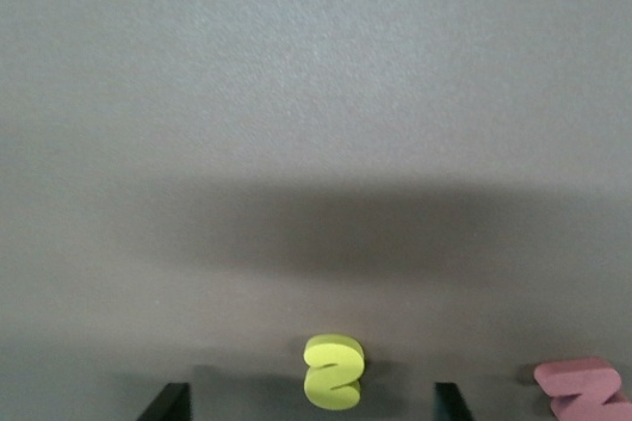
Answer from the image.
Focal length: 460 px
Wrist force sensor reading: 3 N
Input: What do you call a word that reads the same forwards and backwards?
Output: A word that reads the same in both directions is called a palindrome.
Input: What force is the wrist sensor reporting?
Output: The wrist sensor is reporting a force of 3 N.
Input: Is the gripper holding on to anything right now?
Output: No, its dark fingers are apart and don't appear to be holding anything.
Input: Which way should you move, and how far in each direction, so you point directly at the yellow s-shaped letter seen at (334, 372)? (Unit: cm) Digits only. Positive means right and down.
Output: 0.8, -1.3
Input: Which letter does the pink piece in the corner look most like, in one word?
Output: Z
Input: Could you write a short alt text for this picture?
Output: A yellow piece and a pink piece, both shaped like characters, rest on a plain grey surface near two dark gripper tips.
